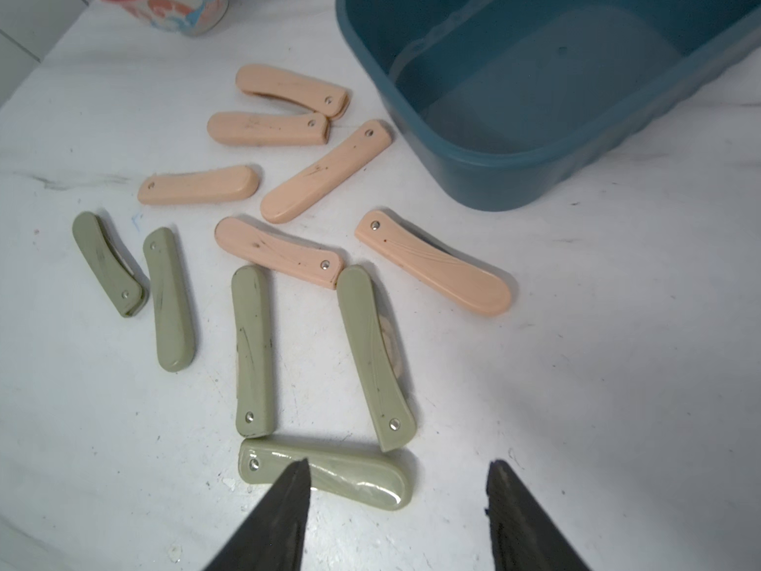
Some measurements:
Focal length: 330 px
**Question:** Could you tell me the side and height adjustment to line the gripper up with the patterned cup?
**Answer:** left: 18.4 cm; up: 15.2 cm

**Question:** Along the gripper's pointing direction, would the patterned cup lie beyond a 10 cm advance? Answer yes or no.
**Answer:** yes

